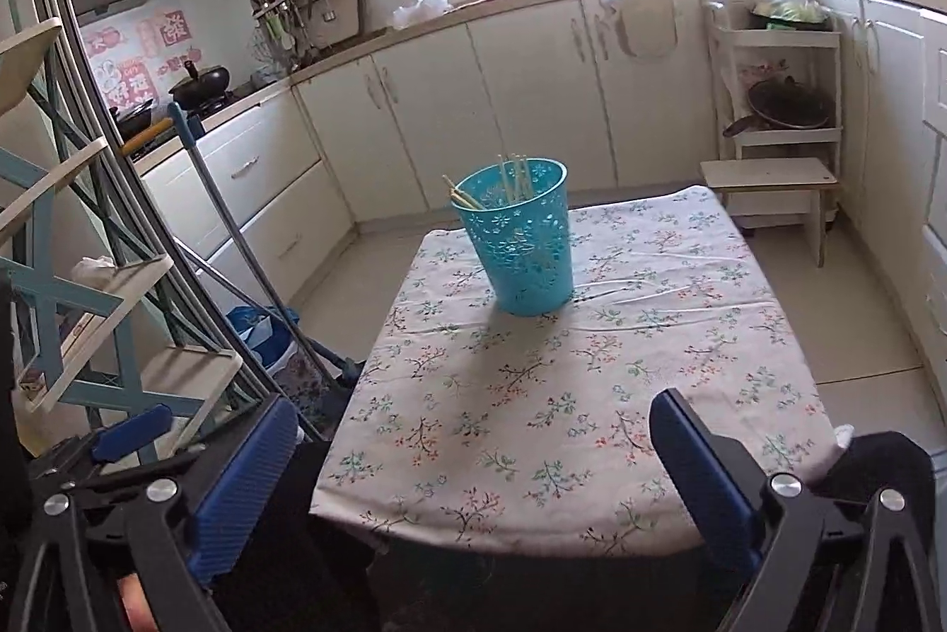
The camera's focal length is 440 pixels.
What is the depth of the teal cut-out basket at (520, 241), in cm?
50.4
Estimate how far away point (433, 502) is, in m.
0.358
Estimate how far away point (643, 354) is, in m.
0.434
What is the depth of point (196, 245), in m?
1.129
